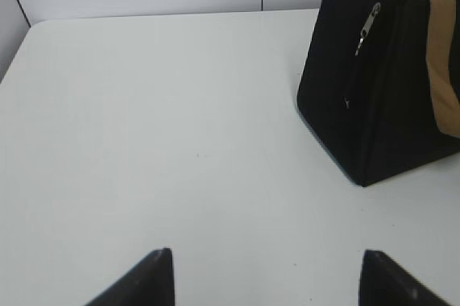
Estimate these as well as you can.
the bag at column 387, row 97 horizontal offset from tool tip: 10.6 cm right
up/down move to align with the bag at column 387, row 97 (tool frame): 1.5 cm up
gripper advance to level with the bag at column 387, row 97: 24.5 cm
